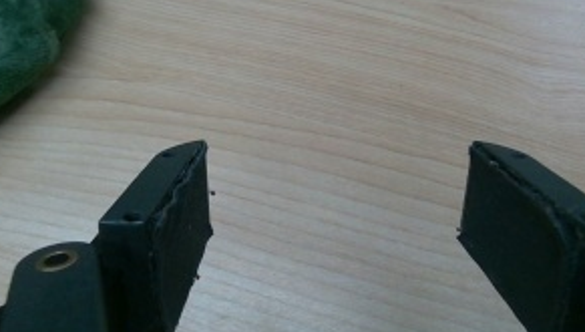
Question: What's the distance from my viewpoint to the surface at (x=336, y=300)? [mm] No need to be exact.
Answer: Estimated at 140 millimetres.

Question: In this picture, how far from the camera is the surface at (x=143, y=39)? [mm] No need to be exact.
Answer: 220 millimetres.

Question: Ranking the surface at (x=89, y=268) and the surface at (x=346, y=123) by distance from the camera, which comes out farther?
Answer: The surface at (x=346, y=123) lies farther out.

Question: How distant is the surface at (x=545, y=322) from the surface at (x=346, y=123)? [mm] No need to be exact.
Answer: The distance is about 117 millimetres.

Question: Where along the depth axis is the surface at (x=145, y=266), counting from the camera? [mm] No need to be exact.
Answer: Roughly 70 millimetres.

Question: distance from camera to the surface at (x=224, y=133)? [mm] No need to be exact.
Answer: Maybe 181 millimetres.

